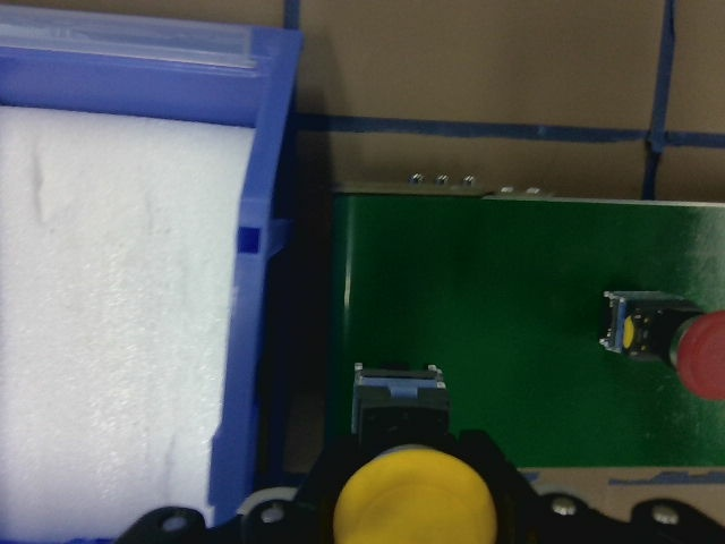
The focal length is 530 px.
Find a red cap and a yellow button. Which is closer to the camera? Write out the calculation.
Red cap: at (700, 351), depth ≈ 23.9 cm
Yellow button: at (411, 495), depth ≈ 12.0 cm
Compare the depths: 12.0 < 23.9
Answer: yellow button
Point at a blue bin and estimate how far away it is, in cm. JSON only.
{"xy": [185, 70], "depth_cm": 26.7}
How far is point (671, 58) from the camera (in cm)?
34.4
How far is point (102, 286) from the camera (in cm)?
31.7
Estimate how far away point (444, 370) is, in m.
0.298
